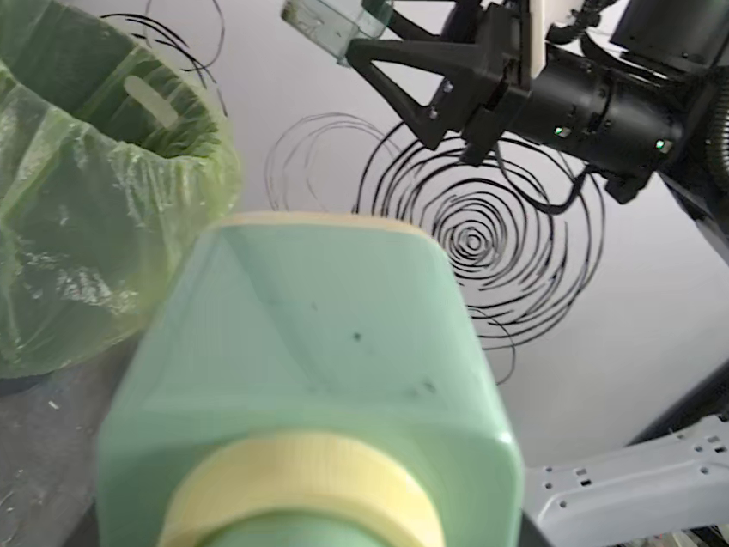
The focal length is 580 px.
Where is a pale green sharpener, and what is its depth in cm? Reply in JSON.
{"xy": [312, 328], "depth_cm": 8.1}
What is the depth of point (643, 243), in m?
0.72
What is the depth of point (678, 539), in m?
0.75
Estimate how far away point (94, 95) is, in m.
0.50
